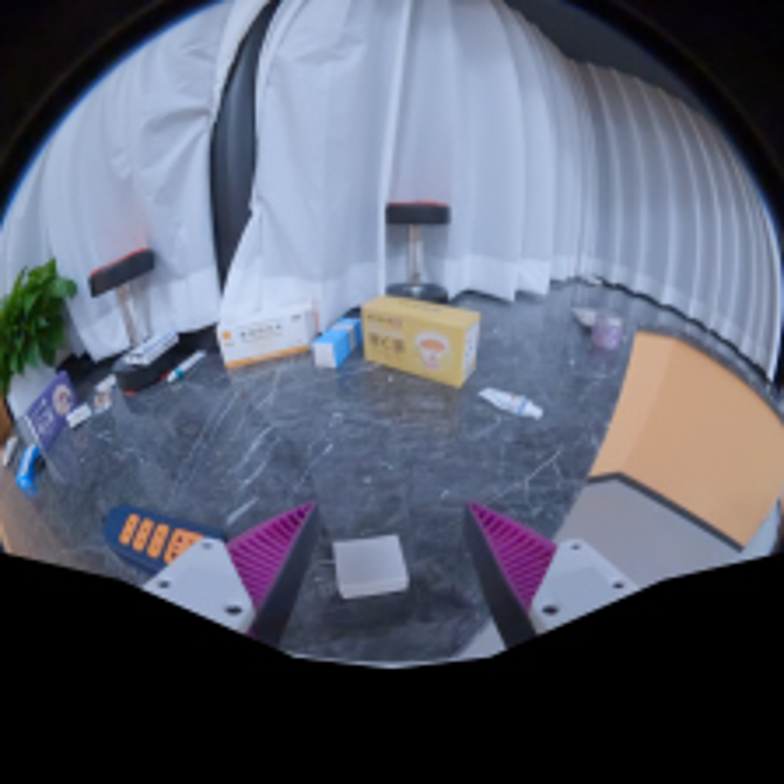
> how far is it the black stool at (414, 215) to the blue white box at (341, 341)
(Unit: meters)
0.313 m
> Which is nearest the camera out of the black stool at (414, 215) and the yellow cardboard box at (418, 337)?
The yellow cardboard box, I think.
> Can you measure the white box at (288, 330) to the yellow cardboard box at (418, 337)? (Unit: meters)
It's about 0.246 m.
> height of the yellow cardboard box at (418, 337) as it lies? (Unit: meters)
I'd say 0.100 m.
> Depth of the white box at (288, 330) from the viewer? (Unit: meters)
Its depth is about 0.531 m.
